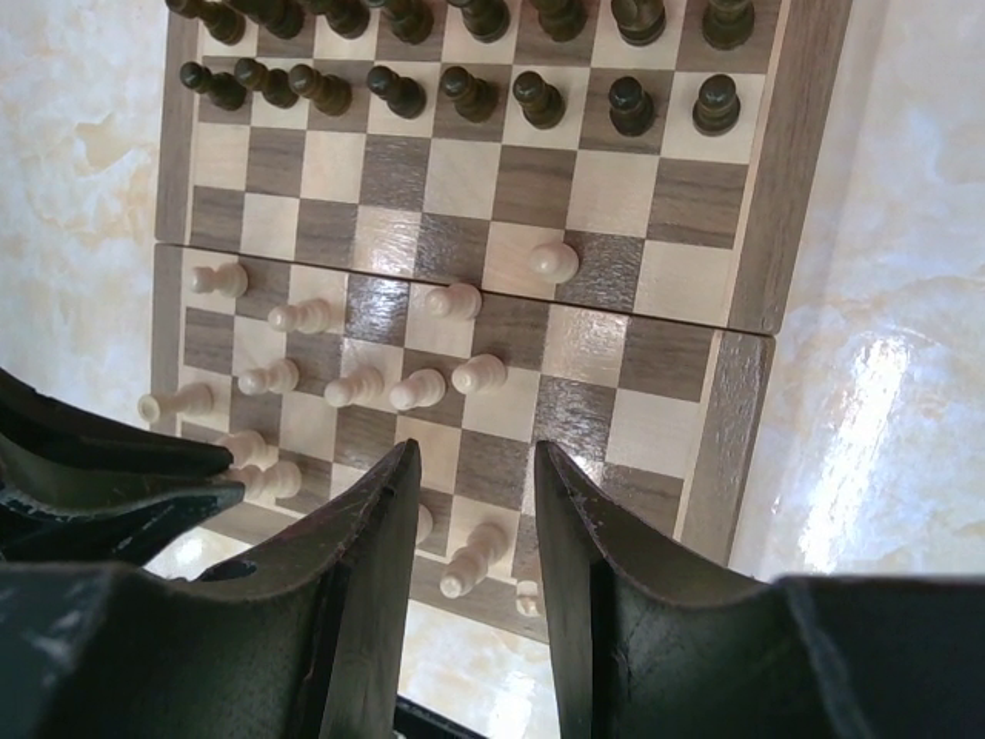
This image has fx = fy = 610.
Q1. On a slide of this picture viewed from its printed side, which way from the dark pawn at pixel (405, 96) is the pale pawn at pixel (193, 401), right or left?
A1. left

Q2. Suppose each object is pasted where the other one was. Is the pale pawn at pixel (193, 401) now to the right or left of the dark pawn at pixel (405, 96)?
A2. right

